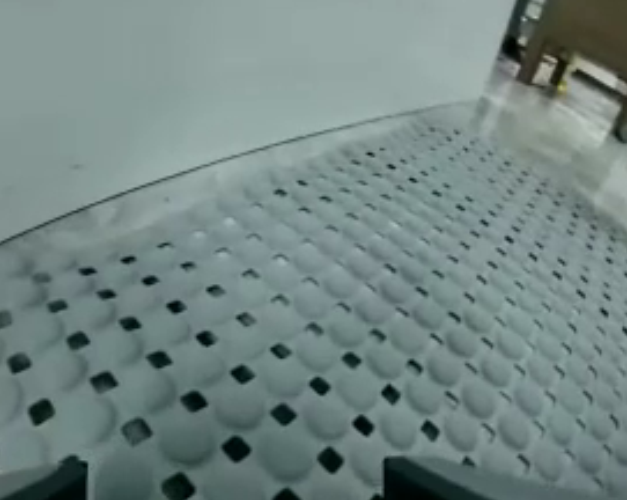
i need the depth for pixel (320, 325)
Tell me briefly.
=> The depth is 20.2 centimeters.
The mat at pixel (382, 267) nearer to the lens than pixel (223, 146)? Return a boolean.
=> true
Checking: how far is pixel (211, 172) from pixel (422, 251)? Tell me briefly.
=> It's about 18.9 centimeters.
